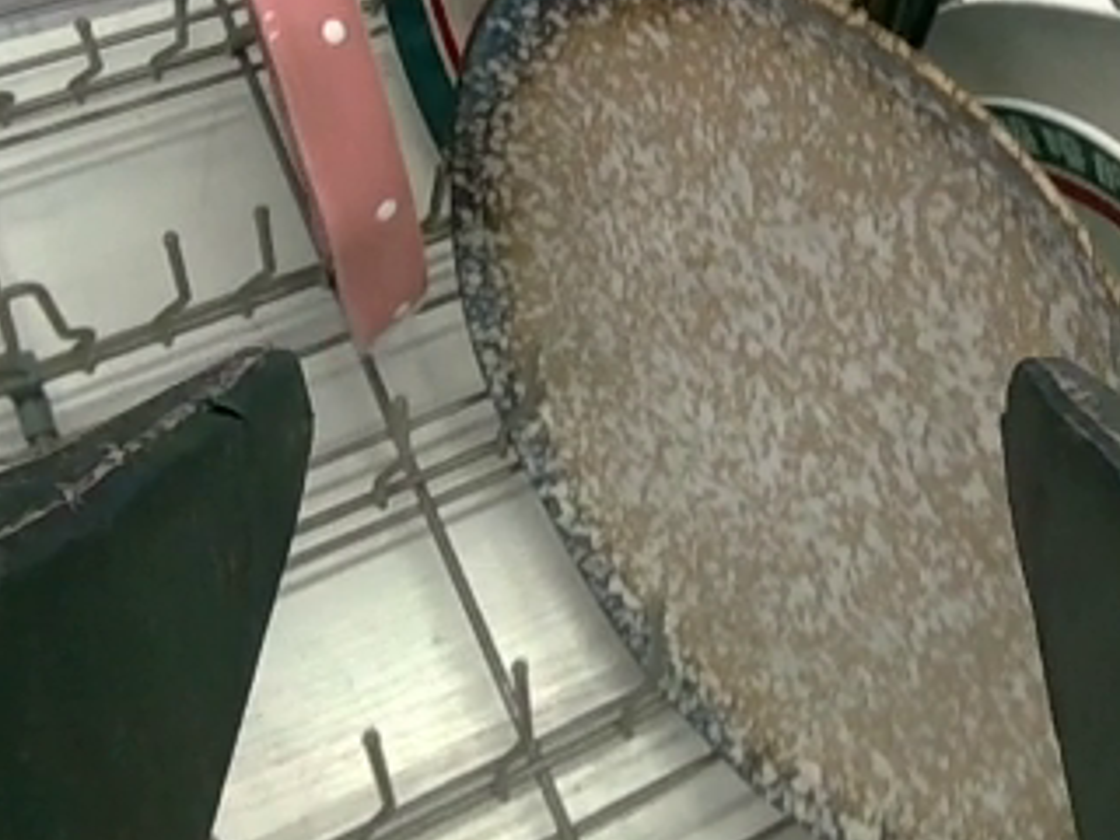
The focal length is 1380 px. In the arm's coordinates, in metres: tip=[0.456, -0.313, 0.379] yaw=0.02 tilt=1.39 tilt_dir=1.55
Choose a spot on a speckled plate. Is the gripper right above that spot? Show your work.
Speckled plate: pixel (761, 260)
Spot straight below the gripper: (479, 780)
Error right in the image ~ 0.050 m
Error up in the image ~ 0.097 m
Image right, in the arm's axes = (cos(yaw), sin(yaw)) = (cos(0.02), sin(0.02)) = (1.000, 0.020)
Image up, in the arm's axes = (-sin(yaw), cos(yaw)) = (-0.020, 1.000)
Move = error right * image right + error up * image up = 0.050 * (1.000, 0.020) + 0.097 * (-0.020, 1.000) = (0.048, 0.098) m
Goal = tip + move = (0.456, -0.313) + (0.048, 0.098) = (0.504, -0.215) m
Distance to move = sqrt(0.048**2 + 0.098**2) = 0.109 m
Lined up (within 0.02 m)? 0.109 >= 0.02, so no
